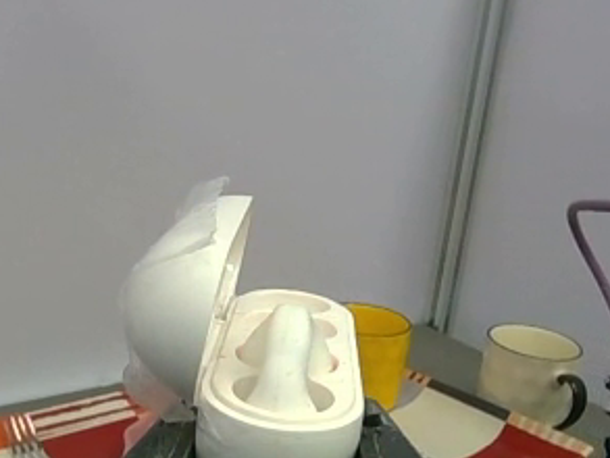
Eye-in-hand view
Query: Work out how far the spot at pixel column 117, row 282 is from the camera's viewpoint. Measure in millimeters.
Result: about 786 mm
Query: Relative to the camera, is the spot at pixel column 436, row 411 nearer than the spot at pixel column 411, row 84? Yes or no?
Result: yes
Query: Let me know the depth of the spot at pixel column 552, row 421. Measure in millimeters.
Result: about 727 mm
Query: Is the separation between the spot at pixel column 590, row 190 and the camera under 400 mm? Yes or no?
Result: no
Query: How far into the scene is the spot at pixel column 350, row 184, counting from the camera, in millimeters?
Result: about 955 mm
Query: how far away is the spot at pixel column 600, row 80 from the spot at pixel column 590, row 190
Measure in millimeters.
Result: about 119 mm
